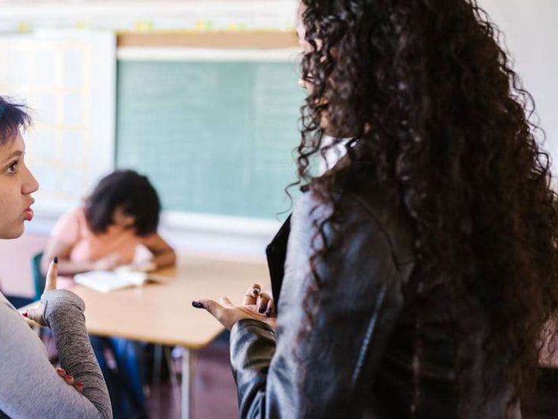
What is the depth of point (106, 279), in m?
3.035
